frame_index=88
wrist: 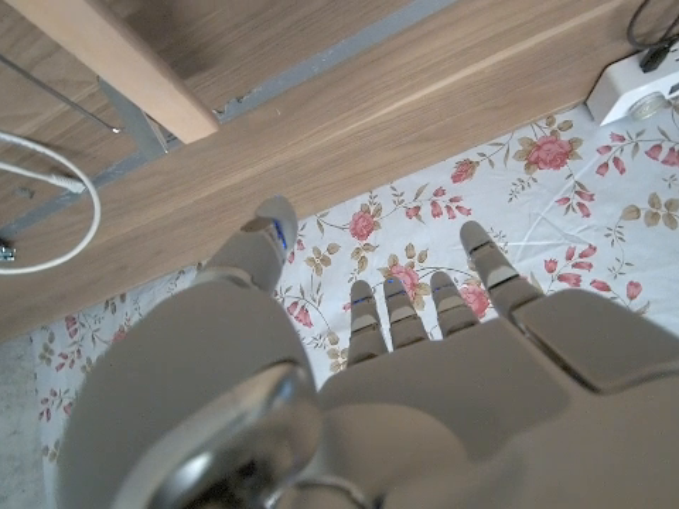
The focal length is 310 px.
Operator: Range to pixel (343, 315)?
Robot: 52.5 cm
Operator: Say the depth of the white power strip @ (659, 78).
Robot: 35.9 cm
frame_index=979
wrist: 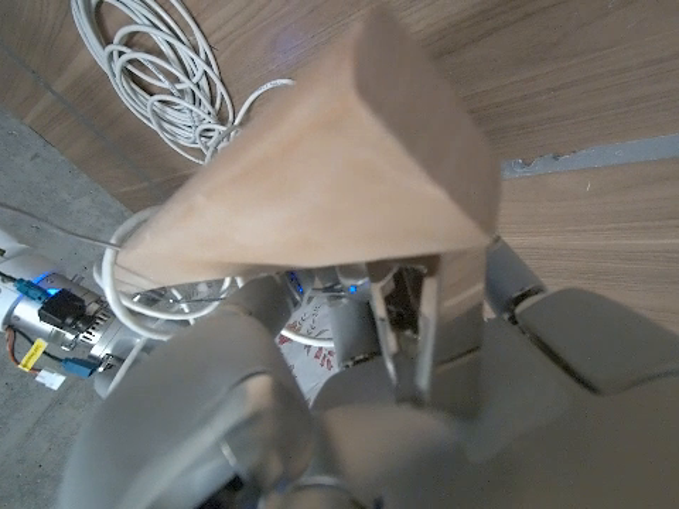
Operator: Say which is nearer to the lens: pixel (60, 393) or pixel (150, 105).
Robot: Pixel (150, 105)
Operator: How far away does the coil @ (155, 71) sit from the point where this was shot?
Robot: 38.3 cm
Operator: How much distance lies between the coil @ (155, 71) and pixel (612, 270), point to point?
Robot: 54.2 cm
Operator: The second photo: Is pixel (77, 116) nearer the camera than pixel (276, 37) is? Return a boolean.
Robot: False
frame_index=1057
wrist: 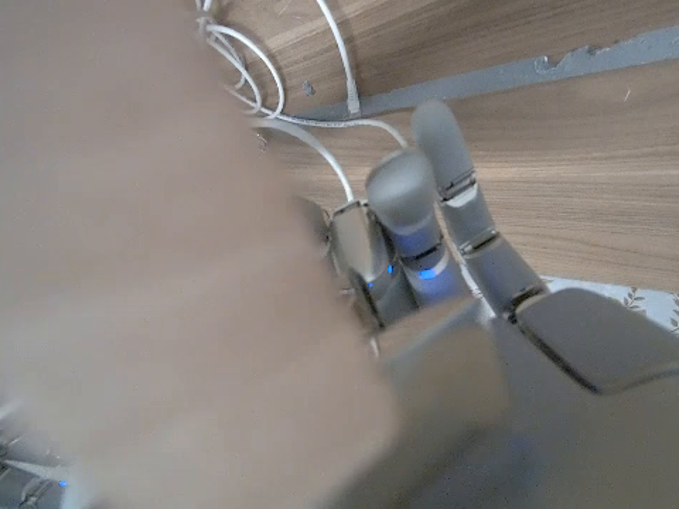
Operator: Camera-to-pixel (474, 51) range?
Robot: 23.8 cm
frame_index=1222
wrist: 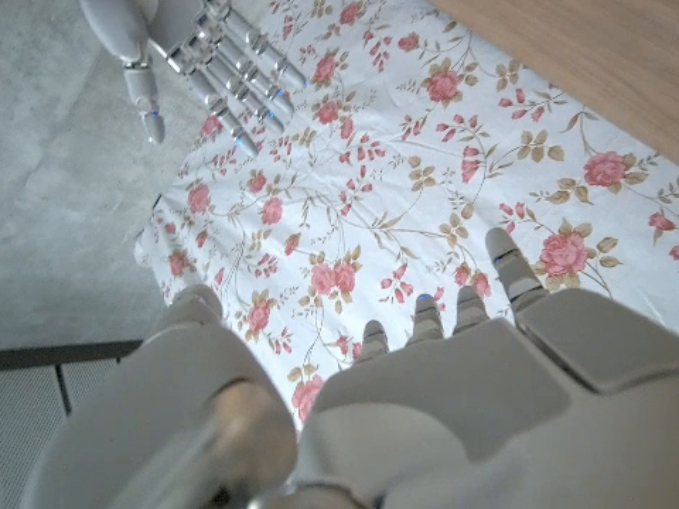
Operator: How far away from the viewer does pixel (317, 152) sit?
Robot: 67.8 cm
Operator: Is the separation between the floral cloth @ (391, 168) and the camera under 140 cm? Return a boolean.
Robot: True
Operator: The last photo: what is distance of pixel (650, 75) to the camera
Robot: 30.7 cm
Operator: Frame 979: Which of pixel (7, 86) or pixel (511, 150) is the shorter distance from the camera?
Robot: Pixel (511, 150)
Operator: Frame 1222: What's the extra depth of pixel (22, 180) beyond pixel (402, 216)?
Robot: 32.6 cm
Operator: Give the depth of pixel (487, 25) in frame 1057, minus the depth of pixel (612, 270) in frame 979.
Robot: -8.7 cm
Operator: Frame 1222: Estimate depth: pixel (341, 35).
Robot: 70.1 cm
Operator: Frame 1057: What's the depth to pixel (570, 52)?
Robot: 20.7 cm
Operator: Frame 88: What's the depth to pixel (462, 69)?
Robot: 34.3 cm
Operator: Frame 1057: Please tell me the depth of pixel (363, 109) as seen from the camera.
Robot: 33.4 cm
